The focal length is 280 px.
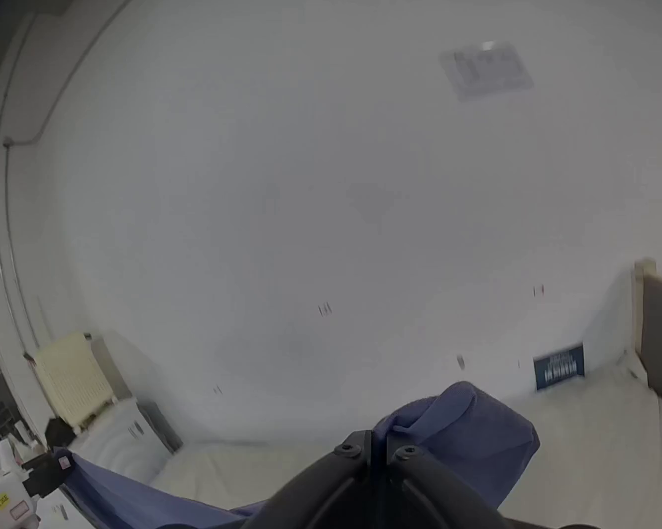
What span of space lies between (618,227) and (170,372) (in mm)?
1775

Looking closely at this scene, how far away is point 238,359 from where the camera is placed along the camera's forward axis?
95.6cm

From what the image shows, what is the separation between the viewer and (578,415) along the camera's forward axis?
0.45 metres

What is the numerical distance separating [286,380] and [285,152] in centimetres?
72.3

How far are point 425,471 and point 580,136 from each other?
2.999ft

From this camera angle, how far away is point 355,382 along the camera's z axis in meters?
0.84

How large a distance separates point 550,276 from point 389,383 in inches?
23.01

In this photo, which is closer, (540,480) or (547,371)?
(540,480)

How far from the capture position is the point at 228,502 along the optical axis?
66.5cm

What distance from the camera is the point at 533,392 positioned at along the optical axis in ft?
2.08

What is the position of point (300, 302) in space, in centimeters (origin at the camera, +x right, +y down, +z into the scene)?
(-9.2, 11.1, 83.8)

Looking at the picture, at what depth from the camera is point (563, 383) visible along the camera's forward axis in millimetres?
588

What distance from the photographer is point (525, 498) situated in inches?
13.18

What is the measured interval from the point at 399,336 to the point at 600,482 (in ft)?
2.12

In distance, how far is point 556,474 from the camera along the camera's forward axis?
1.123 ft

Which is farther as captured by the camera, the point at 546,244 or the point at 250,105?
the point at 250,105

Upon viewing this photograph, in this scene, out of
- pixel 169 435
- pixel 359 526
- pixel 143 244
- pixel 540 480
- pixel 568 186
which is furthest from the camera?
pixel 169 435

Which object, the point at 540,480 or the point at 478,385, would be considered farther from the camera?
the point at 478,385

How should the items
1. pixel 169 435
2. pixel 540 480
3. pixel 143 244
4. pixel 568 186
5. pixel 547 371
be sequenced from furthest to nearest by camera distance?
pixel 169 435, pixel 143 244, pixel 547 371, pixel 568 186, pixel 540 480

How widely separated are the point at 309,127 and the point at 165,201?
22.84 inches

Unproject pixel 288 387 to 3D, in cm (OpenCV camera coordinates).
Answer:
(-15.7, 41.9, 91.7)

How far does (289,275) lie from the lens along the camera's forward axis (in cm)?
83.1

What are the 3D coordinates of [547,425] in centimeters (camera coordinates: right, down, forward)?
(54.4, 39.6, 48.5)
